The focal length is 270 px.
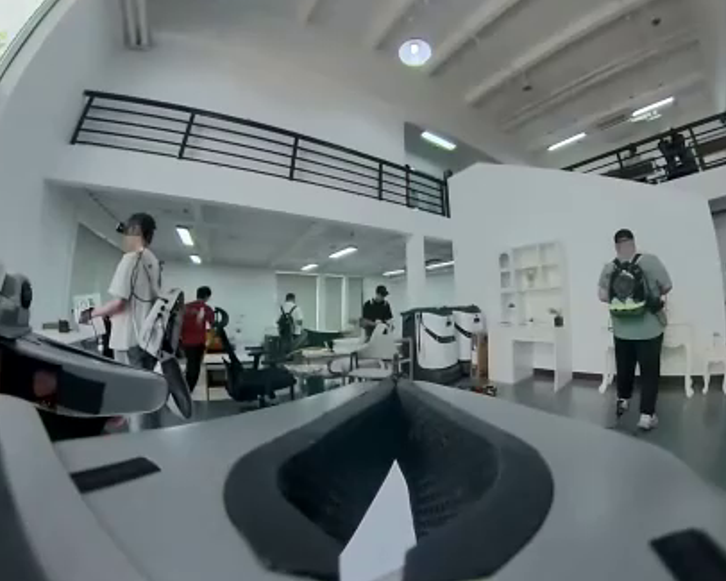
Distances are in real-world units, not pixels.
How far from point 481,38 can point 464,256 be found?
426.7 cm

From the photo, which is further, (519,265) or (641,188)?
(519,265)

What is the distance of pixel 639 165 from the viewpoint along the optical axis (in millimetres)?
2885

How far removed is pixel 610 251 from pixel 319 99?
4.85m

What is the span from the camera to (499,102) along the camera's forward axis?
4.96 metres

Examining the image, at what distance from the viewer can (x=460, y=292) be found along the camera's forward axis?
4.36m

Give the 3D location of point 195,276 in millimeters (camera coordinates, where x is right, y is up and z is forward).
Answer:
(-4656, 298, 7107)

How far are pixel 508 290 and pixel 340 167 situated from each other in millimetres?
3176

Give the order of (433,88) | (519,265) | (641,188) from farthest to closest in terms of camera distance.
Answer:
(433,88) > (519,265) > (641,188)

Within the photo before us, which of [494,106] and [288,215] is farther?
[494,106]

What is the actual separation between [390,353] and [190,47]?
5.21 metres

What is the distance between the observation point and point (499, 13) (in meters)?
2.81

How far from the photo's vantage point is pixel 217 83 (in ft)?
10.27

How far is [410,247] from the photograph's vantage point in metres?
4.31

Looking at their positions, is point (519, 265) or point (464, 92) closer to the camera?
point (519, 265)

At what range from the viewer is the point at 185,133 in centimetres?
289.0

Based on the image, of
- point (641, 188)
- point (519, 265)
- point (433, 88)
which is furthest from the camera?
point (433, 88)

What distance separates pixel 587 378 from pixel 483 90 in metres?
5.89

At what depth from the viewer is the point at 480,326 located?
382.5 centimetres

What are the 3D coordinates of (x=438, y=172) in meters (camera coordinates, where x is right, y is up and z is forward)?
(2.049, 3.231, 6.767)

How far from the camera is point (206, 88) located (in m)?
3.08

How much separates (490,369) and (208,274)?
7285mm

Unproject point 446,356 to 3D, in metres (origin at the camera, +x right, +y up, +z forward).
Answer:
(1.075, -0.892, 3.453)
